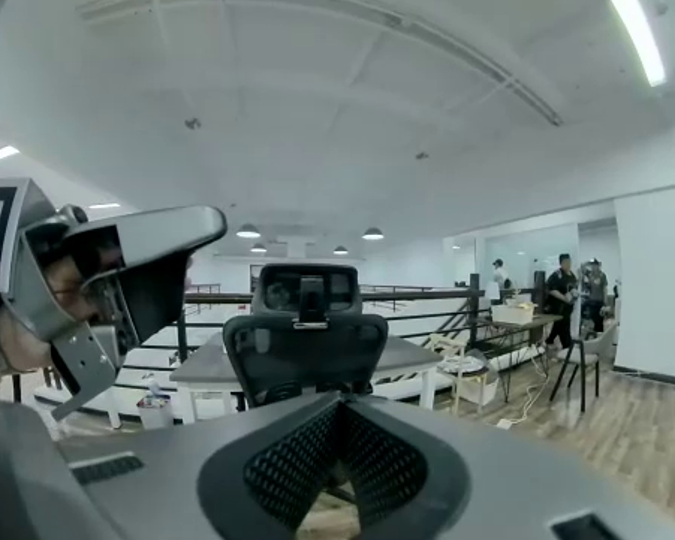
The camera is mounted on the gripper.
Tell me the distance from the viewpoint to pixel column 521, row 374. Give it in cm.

208.0 cm

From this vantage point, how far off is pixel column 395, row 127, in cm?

312.5 cm

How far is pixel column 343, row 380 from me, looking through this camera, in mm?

719 mm

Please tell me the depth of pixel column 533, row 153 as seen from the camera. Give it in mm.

2435 mm

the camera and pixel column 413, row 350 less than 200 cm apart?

Yes

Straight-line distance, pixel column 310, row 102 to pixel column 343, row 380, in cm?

330.4 cm

